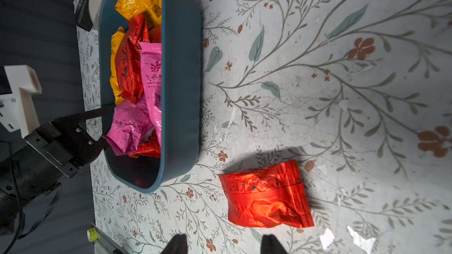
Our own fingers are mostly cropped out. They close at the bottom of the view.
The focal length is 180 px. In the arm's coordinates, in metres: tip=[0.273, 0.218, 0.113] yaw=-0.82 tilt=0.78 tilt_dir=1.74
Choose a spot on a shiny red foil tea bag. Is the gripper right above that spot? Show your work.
Shiny red foil tea bag: at (264, 193)
Spot straight below the gripper: (288, 196)
Offset right in the image ≈ -0.020 m
Offset up in the image ≈ 0.001 m
Image right, in the arm's axes = (cos(yaw), sin(yaw)) = (cos(-0.82), sin(-0.82)) = (0.682, -0.731)
Image up, in the arm's axes = (-sin(yaw), cos(yaw)) = (0.731, 0.682)
Move = offset right · image right + offset up · image up = -0.020 · (0.682, -0.731) + 0.001 · (0.731, 0.682) = (-0.013, 0.015) m
Target = tip + move = (0.273, 0.218) + (-0.013, 0.015) = (0.260, 0.233) m
Length of the move = √((-0.013)² + 0.015²) = 0.01985 m
Lined up (within 0.02 m)? 0.01985 < 0.02, so yes
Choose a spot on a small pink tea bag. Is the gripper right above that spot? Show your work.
Small pink tea bag: at (131, 129)
Spot straight below the gripper: (288, 196)
Offset right in the image ≈ -0.188 m
Offset up in the image ≈ 0.054 m
Image right, in the arm's axes = (cos(yaw), sin(yaw)) = (cos(-0.82), sin(-0.82)) = (0.682, -0.731)
Image up, in the arm's axes = (-sin(yaw), cos(yaw)) = (0.731, 0.682)
Move = offset right · image right + offset up · image up = -0.188 · (0.682, -0.731) + 0.054 · (0.731, 0.682) = (-0.089, 0.174) m
Target = tip + move = (0.273, 0.218) + (-0.089, 0.174) = (0.184, 0.392) m
Length of the move = √((-0.089)² + 0.174²) = 0.195 m
Lined up (within 0.02 m)? 0.195 ≥ 0.02, so no
